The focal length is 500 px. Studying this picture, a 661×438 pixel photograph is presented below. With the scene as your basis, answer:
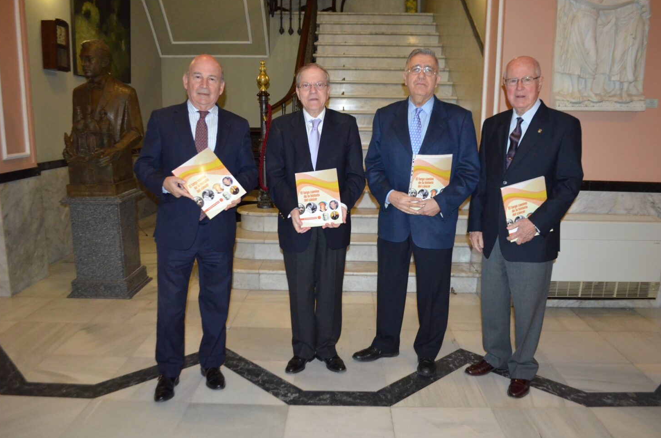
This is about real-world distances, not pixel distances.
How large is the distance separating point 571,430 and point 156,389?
2037mm

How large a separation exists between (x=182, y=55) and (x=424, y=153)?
6.22 metres

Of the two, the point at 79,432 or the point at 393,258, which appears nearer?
the point at 79,432

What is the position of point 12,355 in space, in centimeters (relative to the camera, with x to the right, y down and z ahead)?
(-192, 83, 303)

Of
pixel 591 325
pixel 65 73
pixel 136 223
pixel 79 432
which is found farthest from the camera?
pixel 65 73

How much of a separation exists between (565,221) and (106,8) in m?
5.46

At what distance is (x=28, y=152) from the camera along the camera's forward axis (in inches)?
167

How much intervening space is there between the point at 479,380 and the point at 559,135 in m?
1.39

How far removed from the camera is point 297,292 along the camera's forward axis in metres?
2.72

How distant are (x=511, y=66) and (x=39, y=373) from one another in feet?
9.91

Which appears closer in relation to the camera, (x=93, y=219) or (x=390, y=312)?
(x=390, y=312)

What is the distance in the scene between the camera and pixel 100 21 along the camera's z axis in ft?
18.7

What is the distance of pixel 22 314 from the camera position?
369 cm

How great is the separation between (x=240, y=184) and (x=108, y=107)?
2032 millimetres

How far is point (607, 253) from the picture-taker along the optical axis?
12.5ft

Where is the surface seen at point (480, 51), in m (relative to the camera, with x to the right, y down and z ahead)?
(1.38, -1.54, 4.60)

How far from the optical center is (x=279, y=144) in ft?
8.52

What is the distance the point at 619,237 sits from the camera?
376cm

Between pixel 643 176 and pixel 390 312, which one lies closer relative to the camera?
pixel 390 312

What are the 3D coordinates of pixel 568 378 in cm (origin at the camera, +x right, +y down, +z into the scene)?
(134, 90, 281)

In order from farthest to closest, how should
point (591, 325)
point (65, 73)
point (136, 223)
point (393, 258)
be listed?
1. point (65, 73)
2. point (136, 223)
3. point (591, 325)
4. point (393, 258)

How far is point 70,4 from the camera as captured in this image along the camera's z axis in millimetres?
5120

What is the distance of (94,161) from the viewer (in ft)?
12.7
